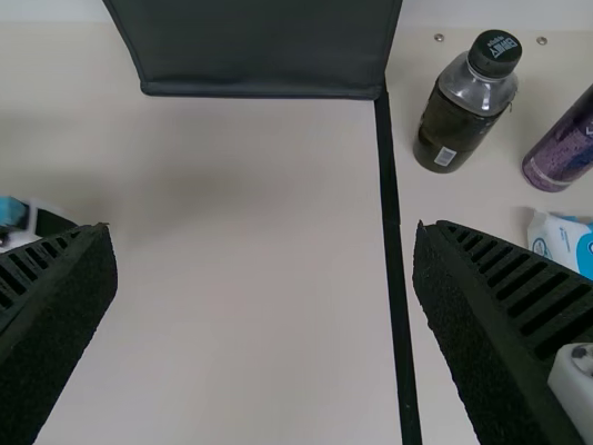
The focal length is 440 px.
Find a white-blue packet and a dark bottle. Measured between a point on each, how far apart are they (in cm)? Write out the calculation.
White-blue packet: pixel (583, 251), depth ~ 40.4 cm
Dark bottle: pixel (466, 106), depth ~ 39.8 cm
Gap across the image ~ 17.5 cm
Depth gap = 40.4 - 39.8 = 0.6 cm
Straight-line distance = sqrt(gap across the image**2 + depth gap**2) = sqrt(17.5**2 + 0.6**2) = 17.5 cm
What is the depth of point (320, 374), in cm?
40.9
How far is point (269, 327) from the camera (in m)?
0.427
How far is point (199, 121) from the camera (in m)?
0.531
